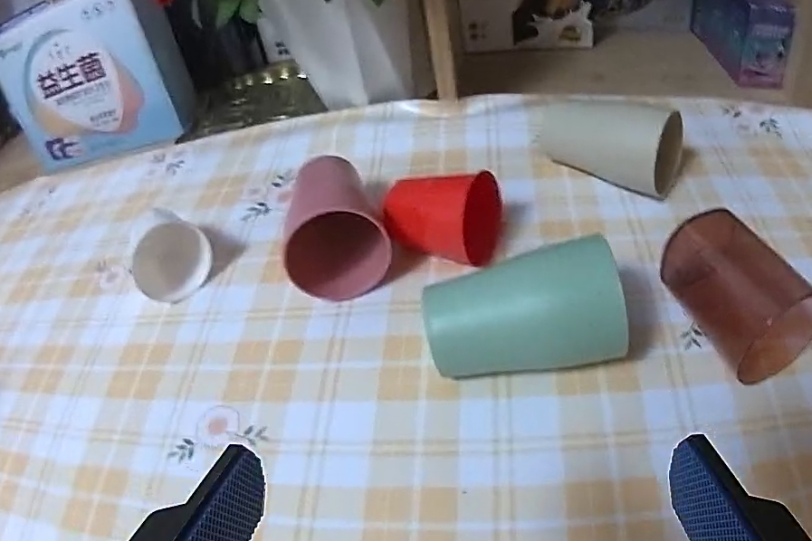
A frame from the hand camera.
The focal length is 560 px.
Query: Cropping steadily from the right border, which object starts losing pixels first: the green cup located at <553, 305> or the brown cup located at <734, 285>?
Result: The brown cup
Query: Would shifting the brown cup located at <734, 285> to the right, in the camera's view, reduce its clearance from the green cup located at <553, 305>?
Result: No
